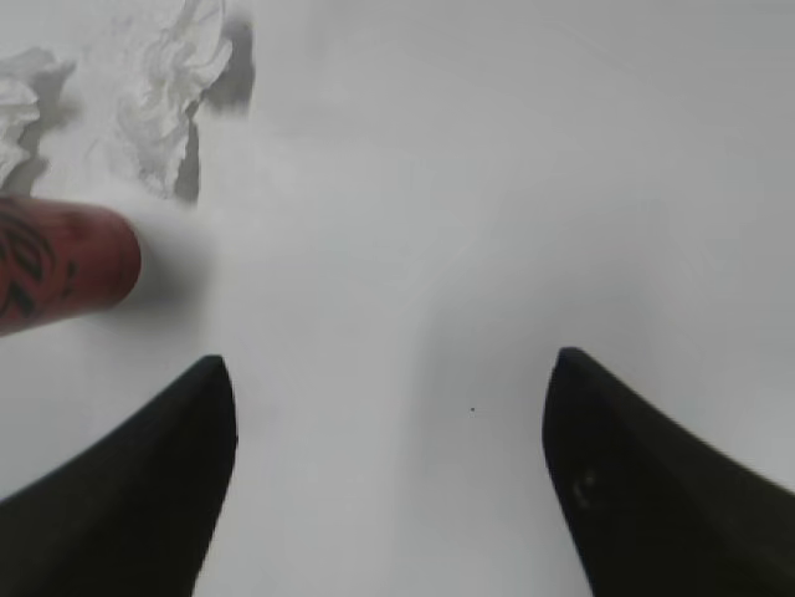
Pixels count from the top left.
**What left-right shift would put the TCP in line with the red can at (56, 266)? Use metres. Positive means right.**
-0.121

